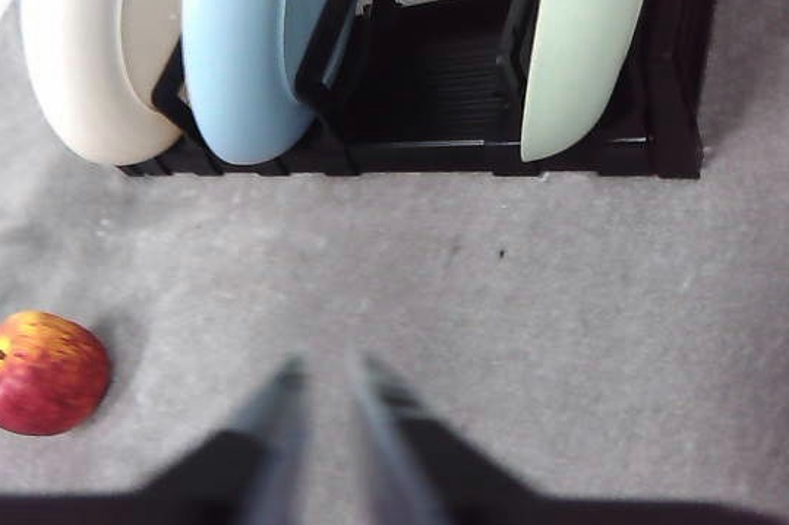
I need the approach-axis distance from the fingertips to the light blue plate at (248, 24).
Approx. 174 millimeters.
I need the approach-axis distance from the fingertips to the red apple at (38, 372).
Approx. 207 millimeters.
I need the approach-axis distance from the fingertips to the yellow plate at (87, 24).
Approx. 247 millimeters.
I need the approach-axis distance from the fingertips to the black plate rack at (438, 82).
Approx. 279 millimeters.
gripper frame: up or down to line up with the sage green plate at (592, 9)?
Up.
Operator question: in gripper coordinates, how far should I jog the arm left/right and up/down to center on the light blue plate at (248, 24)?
Left 34 millimeters / up 57 millimeters.
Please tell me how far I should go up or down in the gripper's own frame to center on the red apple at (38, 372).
Down 132 millimeters.
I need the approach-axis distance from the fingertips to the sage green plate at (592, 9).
Approx. 89 millimeters.
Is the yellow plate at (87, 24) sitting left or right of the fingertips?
left
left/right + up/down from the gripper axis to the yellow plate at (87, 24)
Left 127 millimeters / up 53 millimeters.
